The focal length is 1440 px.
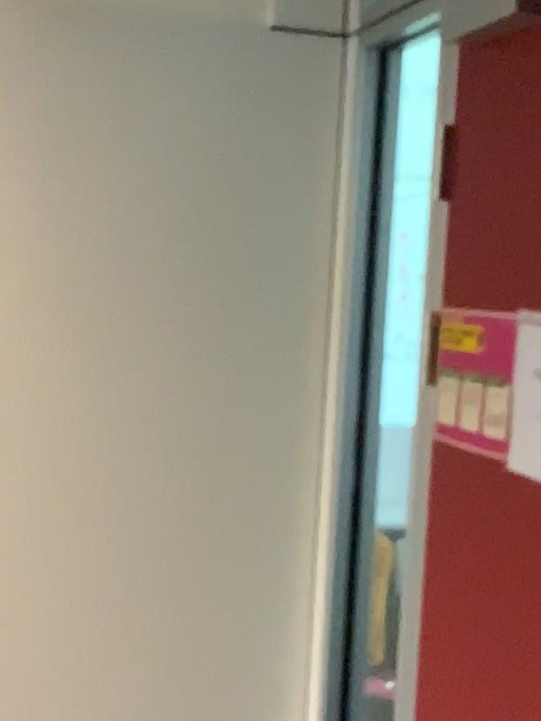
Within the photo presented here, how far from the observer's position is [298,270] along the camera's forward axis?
2884 millimetres

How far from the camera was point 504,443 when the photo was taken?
2056 mm

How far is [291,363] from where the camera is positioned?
2.90 meters

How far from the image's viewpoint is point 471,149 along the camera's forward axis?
86.2 inches

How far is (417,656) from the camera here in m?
2.37

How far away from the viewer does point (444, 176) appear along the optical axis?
227 centimetres

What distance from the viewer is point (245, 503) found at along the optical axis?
289 centimetres
